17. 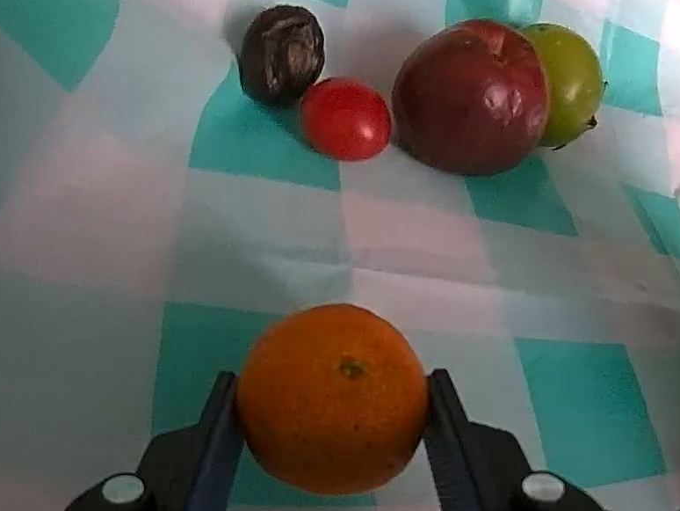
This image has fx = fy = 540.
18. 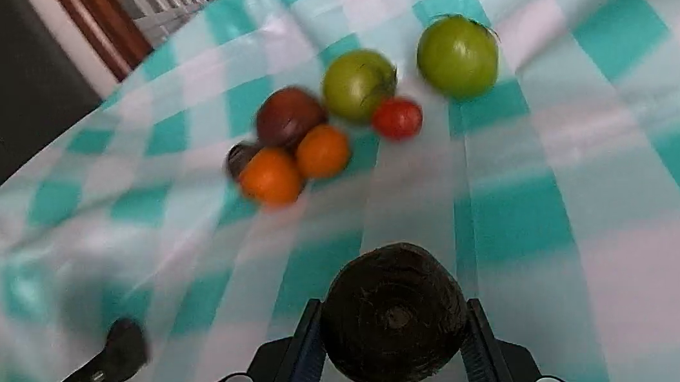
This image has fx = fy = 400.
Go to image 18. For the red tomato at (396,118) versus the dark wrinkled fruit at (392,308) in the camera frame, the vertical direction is up.
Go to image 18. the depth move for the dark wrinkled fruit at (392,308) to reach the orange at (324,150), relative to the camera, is farther
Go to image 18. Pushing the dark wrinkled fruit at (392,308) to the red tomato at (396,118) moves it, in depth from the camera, farther
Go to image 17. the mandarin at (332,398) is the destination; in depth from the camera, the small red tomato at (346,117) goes closer
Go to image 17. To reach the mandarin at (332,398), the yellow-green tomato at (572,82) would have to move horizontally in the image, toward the left.
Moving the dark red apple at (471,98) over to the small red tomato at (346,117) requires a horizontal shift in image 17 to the left.
